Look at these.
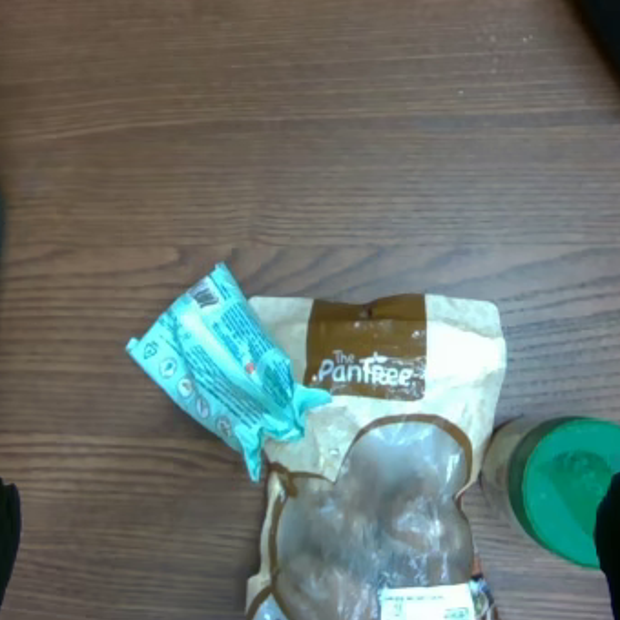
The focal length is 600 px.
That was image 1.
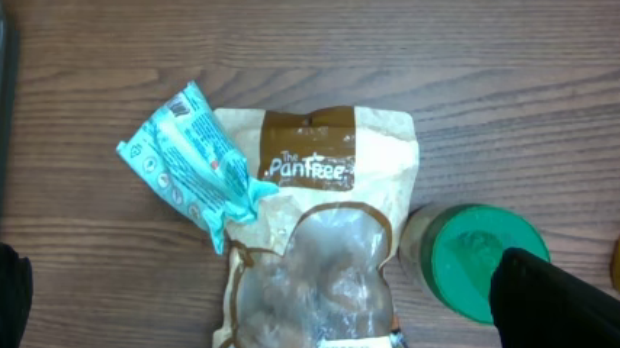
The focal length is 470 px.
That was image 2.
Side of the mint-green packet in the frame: left.
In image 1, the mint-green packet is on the left.
